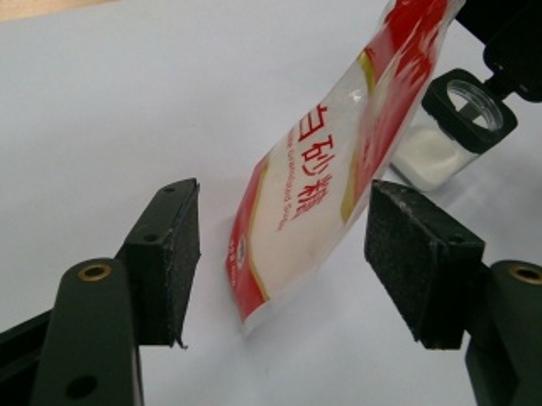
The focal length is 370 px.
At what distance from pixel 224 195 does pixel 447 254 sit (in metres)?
0.219

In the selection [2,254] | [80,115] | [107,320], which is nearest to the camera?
[107,320]

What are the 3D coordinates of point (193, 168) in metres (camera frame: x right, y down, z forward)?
(-0.061, -0.027, 0.283)

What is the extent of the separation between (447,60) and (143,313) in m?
0.554

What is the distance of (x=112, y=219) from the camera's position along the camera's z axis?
9.43 inches

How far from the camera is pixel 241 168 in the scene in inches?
11.80

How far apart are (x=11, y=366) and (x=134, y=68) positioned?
0.301 m

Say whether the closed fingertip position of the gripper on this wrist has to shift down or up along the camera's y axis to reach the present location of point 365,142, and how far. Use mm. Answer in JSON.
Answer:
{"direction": "up", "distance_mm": 31}

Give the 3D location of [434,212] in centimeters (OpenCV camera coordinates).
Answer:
(3.8, 0.2, 8.8)

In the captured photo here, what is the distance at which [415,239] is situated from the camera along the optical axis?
3.25 inches

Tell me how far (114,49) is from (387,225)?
31.1 centimetres

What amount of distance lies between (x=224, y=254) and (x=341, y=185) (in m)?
0.122

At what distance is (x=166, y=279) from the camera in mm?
75

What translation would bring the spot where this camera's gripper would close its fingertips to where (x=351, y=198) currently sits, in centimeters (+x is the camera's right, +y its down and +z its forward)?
(2.9, -0.8, 3.8)

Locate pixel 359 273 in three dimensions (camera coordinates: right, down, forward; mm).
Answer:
(68, 54, 290)

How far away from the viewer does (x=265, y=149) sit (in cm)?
31.9

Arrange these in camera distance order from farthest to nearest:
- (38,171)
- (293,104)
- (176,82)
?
(293,104) > (176,82) > (38,171)

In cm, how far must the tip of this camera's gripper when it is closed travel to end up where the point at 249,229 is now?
9.7

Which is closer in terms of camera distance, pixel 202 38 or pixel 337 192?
pixel 337 192

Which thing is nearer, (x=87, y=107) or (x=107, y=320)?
(x=107, y=320)

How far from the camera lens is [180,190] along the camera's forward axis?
10.1 centimetres

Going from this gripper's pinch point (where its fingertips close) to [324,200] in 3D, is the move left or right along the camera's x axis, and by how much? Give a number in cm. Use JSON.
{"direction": "right", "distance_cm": 2.1}

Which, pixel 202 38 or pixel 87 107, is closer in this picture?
pixel 87 107

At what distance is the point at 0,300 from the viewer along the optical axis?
0.636 feet

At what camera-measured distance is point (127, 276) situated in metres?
0.070

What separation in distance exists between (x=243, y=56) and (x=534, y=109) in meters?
0.416

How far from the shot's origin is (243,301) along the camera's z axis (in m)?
0.209
